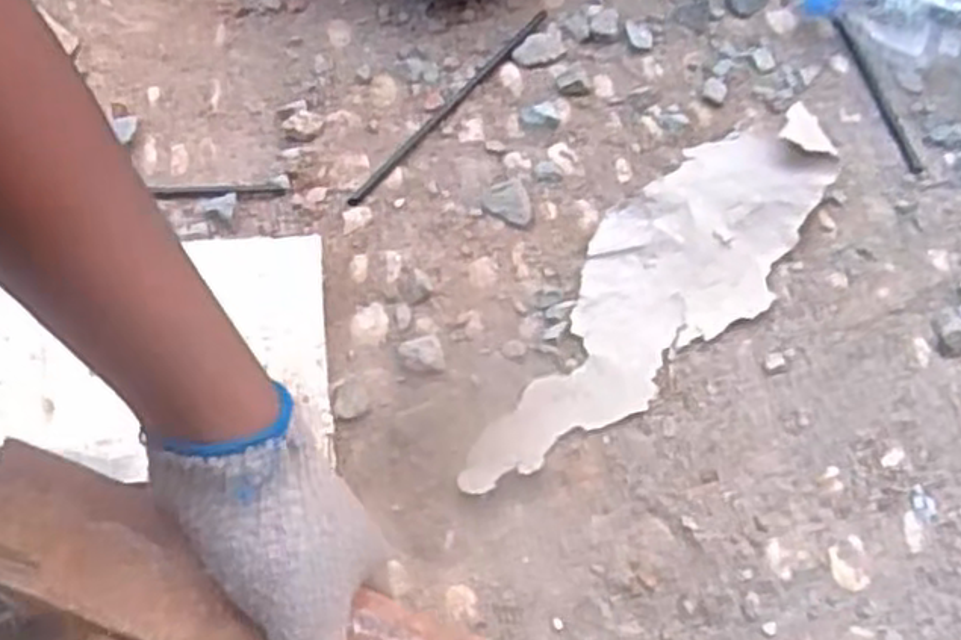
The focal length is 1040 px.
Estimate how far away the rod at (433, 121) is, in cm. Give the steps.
Edges: (348, 207), (546, 13)
True span ≈ 19.3 cm
Span in pixels = sqrt((546 - 348)^2 + (207 - 13)^2) = 277 px
Depth = focal length * true span / span in pixels = 1040 * 19.3 / 277 = 72.5 cm
